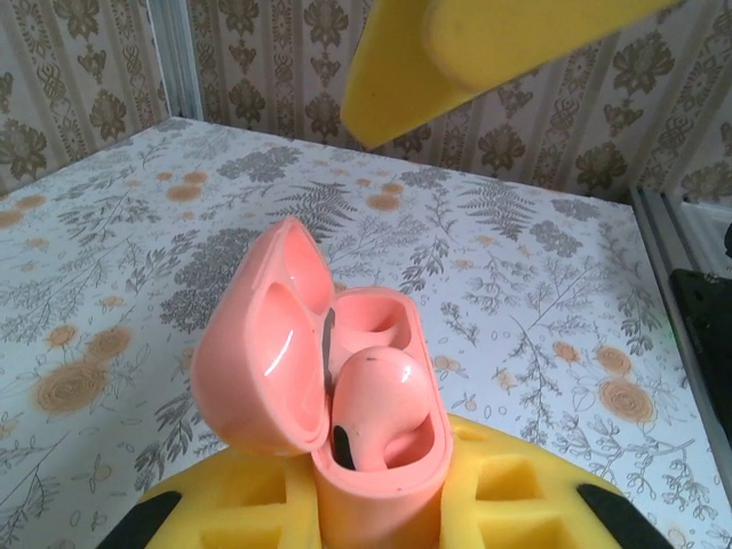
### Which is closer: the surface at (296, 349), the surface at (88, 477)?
surface at (296, 349)

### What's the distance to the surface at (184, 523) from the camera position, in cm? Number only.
5.5

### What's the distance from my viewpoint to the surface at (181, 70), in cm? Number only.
72.5

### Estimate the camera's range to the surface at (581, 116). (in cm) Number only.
59.6

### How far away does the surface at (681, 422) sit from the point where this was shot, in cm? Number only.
31.9

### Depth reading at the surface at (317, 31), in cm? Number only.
64.4

